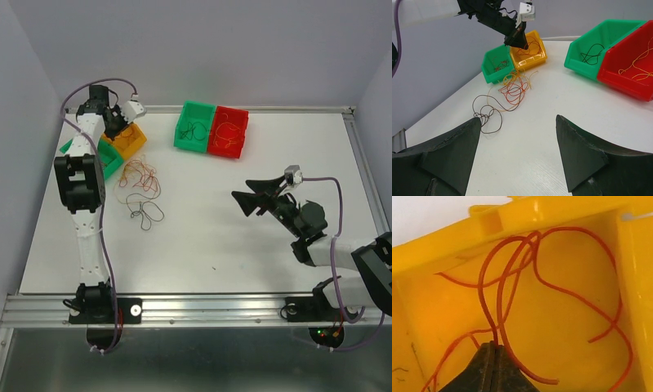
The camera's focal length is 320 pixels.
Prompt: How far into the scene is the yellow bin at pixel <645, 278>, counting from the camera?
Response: Relative to the camera, the yellow bin at pixel <645, 278> sits at a depth of 12.8 centimetres.

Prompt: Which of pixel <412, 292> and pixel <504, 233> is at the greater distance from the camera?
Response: Measured from the camera, the farther of pixel <412, 292> and pixel <504, 233> is pixel <412, 292>.

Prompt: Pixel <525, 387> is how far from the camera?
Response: Judging by eye, pixel <525, 387> is 8.9 centimetres from the camera.

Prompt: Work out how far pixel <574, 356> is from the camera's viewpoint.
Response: The camera depth at pixel <574, 356> is 18.7 centimetres.

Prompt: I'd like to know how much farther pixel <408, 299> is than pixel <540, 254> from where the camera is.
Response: Along the optical axis, pixel <408, 299> is offset behind pixel <540, 254> by 3.5 centimetres.

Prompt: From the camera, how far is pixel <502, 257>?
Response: From the viewpoint of this photo, pixel <502, 257> is 18.4 centimetres away.

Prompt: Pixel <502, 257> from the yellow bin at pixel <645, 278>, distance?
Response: The vector from pixel <502, 257> to the yellow bin at pixel <645, 278> has a length of 8.4 centimetres.

